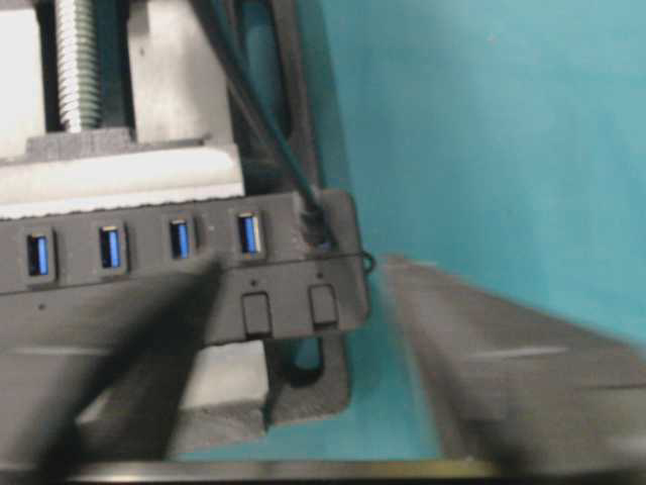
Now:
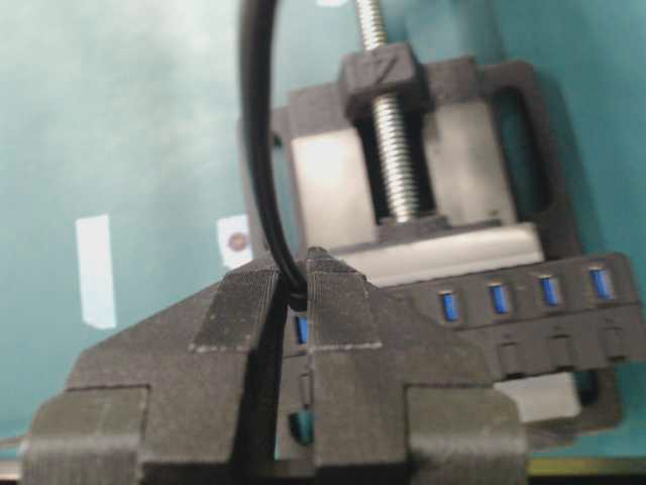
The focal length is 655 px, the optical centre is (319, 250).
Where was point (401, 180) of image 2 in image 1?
[77, 77]
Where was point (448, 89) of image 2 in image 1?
out of view
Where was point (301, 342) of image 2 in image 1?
out of view
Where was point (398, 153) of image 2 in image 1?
[78, 41]
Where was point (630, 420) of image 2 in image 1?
[361, 405]
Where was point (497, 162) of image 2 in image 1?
[218, 72]
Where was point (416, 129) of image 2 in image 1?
[123, 23]
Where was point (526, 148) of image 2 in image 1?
[271, 68]
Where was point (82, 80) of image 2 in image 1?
out of view
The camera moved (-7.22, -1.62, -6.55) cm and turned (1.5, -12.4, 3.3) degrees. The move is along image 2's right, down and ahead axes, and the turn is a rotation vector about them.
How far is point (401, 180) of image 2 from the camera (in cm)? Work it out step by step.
Same point in image 1: (77, 77)
Lens distortion: small
With the camera's turn undone = (77, 77) rotated by (-1.5, 12.4, -3.3) degrees = (221, 114)
Disparity in x = 221 − 401 = -180 px
Pixels from centre = 221 − 319 = -98 px
Depth = (focal length × move right − pixels from centre × move ahead) ÷ disparity = (655 × (-7.22) − (-98) × (-6.55)) ÷ (-180) = (-4729.1 − 641.9) ÷ (-180) = -5371 ÷ (-180) = 29.8 cm
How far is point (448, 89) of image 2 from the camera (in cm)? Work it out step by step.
Same point in image 1: out of view, so can't triangulate
Estimated depth ≈ 32.3 cm
